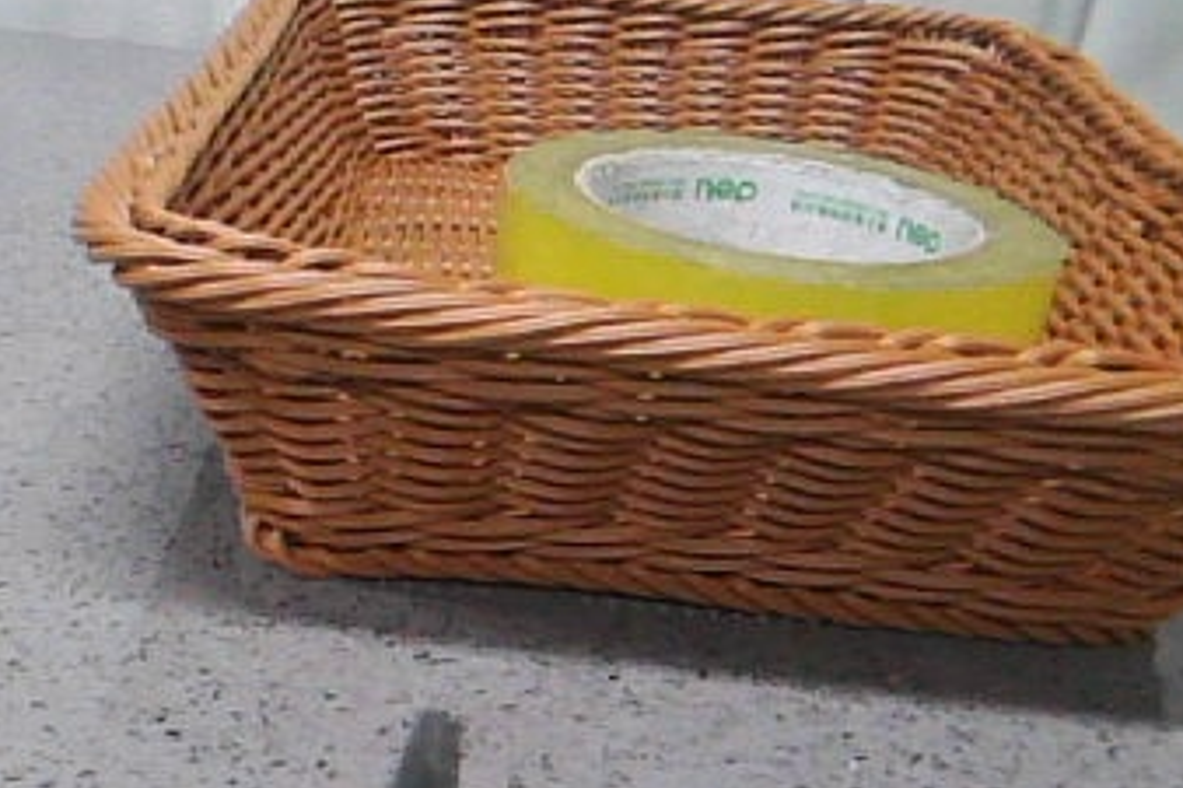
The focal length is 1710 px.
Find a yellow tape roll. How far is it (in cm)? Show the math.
Position in the image: (638, 246)
Edge pixels: (506, 191), (1057, 270)
Span in the image = sqrt((1057 - 506)^2 + (270 - 191)^2) = 557 px
Real span ≈ 10.3 cm
Distance from the camera = focal length * real span / span in the image = 1710 * 10.3 / 557 = 31.6 cm
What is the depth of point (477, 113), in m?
0.57
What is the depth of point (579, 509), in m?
0.30
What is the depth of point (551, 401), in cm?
27.5
